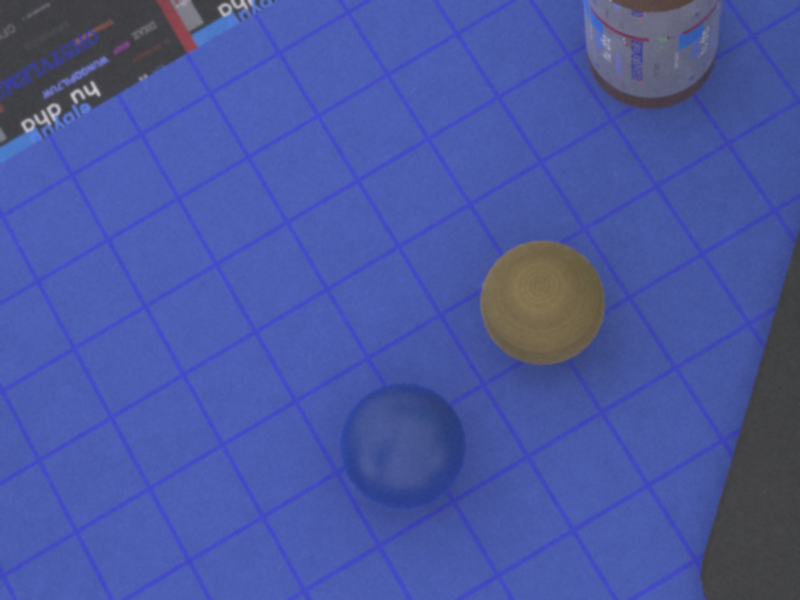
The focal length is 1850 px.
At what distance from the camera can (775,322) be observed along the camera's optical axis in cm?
84.8

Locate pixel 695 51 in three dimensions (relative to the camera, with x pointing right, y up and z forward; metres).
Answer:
(0.134, 0.113, 0.841)

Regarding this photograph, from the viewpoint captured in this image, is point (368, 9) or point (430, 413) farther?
point (368, 9)

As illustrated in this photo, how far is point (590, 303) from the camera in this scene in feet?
2.704

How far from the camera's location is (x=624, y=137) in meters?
0.891

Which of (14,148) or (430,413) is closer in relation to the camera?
(430,413)

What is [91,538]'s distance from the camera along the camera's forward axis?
0.870 metres

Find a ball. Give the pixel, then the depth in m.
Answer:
(403,446), 0.806 m

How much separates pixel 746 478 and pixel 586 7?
0.223 meters

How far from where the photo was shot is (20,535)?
34.44 inches

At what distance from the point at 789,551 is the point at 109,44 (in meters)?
1.066

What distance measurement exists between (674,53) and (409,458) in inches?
8.54

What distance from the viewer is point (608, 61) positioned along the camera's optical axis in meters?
0.857

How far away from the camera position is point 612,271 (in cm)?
87.4

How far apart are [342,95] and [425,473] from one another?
0.210m

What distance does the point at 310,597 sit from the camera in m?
0.850

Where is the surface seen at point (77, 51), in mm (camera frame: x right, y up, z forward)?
(-301, 232, 1726)

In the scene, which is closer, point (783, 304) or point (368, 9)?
point (783, 304)
